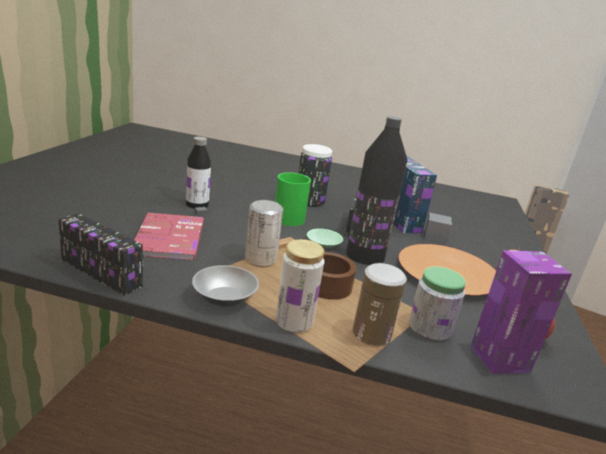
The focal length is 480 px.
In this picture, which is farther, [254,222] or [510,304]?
[254,222]

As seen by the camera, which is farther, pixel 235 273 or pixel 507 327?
pixel 235 273

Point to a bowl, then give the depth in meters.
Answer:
(325, 237), 1.131 meters

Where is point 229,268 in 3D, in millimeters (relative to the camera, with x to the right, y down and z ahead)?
(-136, 78, 892)

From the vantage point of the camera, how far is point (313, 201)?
4.271 ft

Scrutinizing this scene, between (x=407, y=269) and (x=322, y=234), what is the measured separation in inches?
8.83

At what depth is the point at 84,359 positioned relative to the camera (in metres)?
1.905

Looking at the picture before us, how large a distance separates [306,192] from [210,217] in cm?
23.9

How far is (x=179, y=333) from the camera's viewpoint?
218.5cm

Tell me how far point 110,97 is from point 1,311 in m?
0.785

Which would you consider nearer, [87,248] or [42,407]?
[87,248]

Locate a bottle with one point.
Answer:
[198, 175]

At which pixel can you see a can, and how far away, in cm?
(379, 304), 75.0 cm

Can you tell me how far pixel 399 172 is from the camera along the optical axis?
96.9 cm

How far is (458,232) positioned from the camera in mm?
1285

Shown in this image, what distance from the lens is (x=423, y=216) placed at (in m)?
1.227

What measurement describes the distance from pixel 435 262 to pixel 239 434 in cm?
105.0

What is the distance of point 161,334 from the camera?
2.158 metres

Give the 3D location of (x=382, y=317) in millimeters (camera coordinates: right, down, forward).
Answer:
(124, 142, 759)

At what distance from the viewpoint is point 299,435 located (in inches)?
68.95
